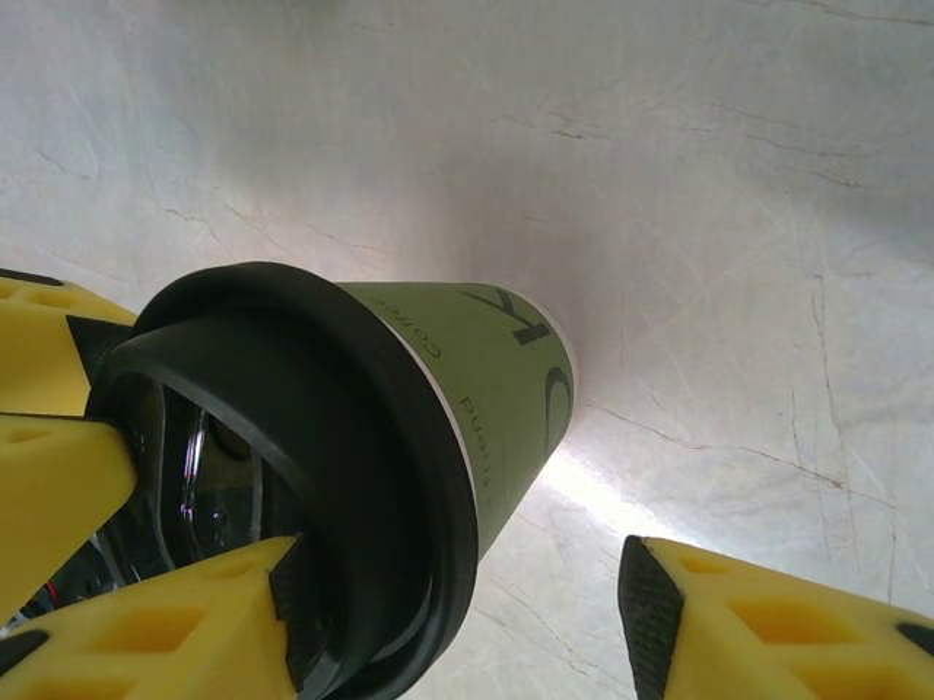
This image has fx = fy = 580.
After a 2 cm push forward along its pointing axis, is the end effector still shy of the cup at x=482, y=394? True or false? true
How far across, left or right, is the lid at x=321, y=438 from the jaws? 2.2 cm to the left
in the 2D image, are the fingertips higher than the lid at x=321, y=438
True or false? false
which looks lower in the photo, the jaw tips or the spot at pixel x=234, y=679 the spot at pixel x=234, y=679
